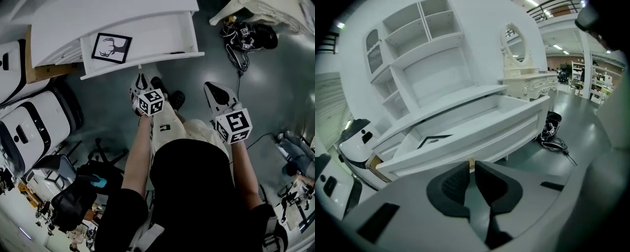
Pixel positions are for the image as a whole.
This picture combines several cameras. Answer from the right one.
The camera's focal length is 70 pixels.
Less than 100 millimetres between the lens and the spot at (420,119)? Reply YES or NO.

NO

What's the spatial distance between the spot at (416,74) and the spot at (405,100) (millimeters)? Tell me briefly.

Around 370 millimetres.

distance from camera to the spot at (443,120) (millimeters)? Answer in a sentence.

It's about 441 millimetres away.

Depth reading at the spot at (416,74) (millimeters)? Answer in a sentence.

I'd say 658 millimetres.

Which of the spot at (472,84) and the spot at (405,100) is at the front, depth-wise? Answer in a sentence.

The closer one is the spot at (405,100).

what depth is the spot at (478,108) at
[millimeters] Answer in a sentence.

Its depth is about 463 millimetres.

Please tell me the depth of the spot at (416,77) as seen from the camera. [millimeters] Tell me briefly.

678 millimetres, roughly.

